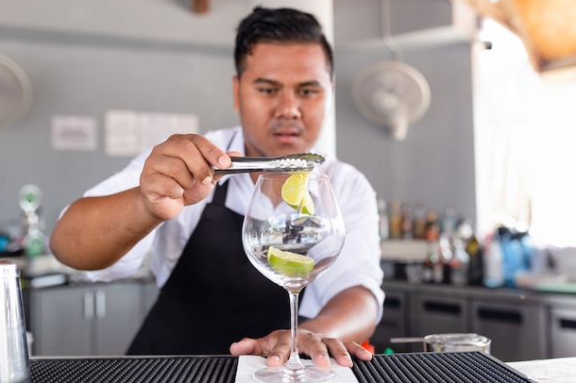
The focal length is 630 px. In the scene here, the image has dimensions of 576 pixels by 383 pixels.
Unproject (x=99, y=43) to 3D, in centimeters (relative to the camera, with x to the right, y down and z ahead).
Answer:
(-142, -112, 476)

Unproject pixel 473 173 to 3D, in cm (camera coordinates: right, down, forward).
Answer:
(146, -15, 498)

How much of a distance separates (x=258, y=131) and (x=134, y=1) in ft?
11.3

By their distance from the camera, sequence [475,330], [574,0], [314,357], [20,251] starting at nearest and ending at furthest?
[314,357] < [574,0] < [475,330] < [20,251]

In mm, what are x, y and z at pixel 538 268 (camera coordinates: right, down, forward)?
(1462, 449, 3684)

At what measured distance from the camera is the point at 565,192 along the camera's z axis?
465cm

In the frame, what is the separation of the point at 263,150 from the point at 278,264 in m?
0.79

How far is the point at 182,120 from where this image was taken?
5.03 meters

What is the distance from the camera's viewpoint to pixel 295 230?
81 centimetres

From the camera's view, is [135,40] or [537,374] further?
[135,40]

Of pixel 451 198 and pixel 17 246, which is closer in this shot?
pixel 17 246

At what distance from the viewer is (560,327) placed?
10.7 ft

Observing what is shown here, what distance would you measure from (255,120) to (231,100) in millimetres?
3721

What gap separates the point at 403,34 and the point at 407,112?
24.6 inches

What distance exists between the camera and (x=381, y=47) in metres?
5.27

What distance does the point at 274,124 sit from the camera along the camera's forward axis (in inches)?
59.7

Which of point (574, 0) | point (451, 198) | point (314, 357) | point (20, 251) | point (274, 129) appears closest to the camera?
point (314, 357)

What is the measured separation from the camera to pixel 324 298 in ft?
5.03

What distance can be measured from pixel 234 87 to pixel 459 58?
3.77m

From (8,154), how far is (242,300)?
3583 millimetres

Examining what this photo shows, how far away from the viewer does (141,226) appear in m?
1.23

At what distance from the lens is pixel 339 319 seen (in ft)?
4.23

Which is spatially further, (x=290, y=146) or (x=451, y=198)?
(x=451, y=198)
